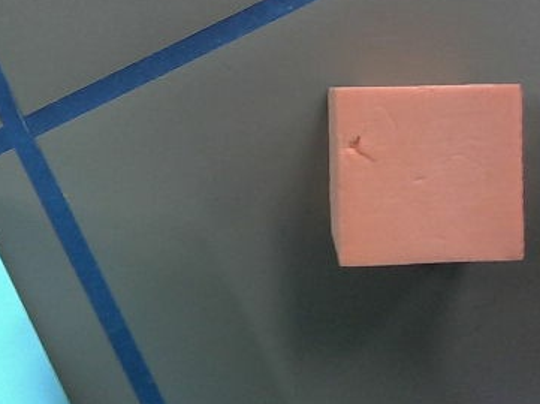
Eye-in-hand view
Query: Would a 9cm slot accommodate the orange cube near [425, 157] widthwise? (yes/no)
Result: yes
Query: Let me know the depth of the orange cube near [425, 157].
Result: I'd estimate 237mm.
